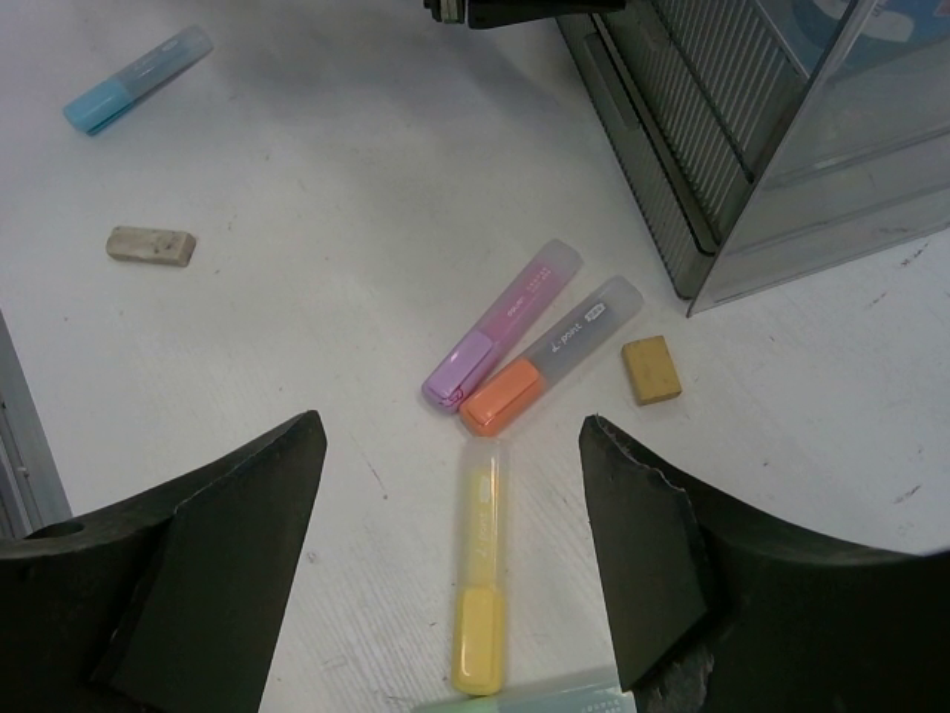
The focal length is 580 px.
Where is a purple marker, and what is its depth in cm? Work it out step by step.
Position in the image: (502, 326)
Edge pixels: (486, 312), (518, 340)
Span in pixels = sqrt((518 - 486)^2 + (340 - 312)^2) = 43 px
Physical span ≈ 2.3 cm
Depth = focal length * physical span / span in pixels = 580 * 2.3 / 43 = 31.0 cm
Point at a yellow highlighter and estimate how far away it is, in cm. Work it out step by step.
Position in the image: (480, 608)
Edge pixels: (460, 565), (503, 567)
Span in pixels = sqrt((503 - 460)^2 + (567 - 565)^2) = 43 px
Physical span ≈ 2.1 cm
Depth = focal length * physical span / span in pixels = 580 * 2.1 / 43 = 28.3 cm
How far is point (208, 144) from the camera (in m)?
0.405
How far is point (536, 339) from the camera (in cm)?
32.6
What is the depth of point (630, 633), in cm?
10.5
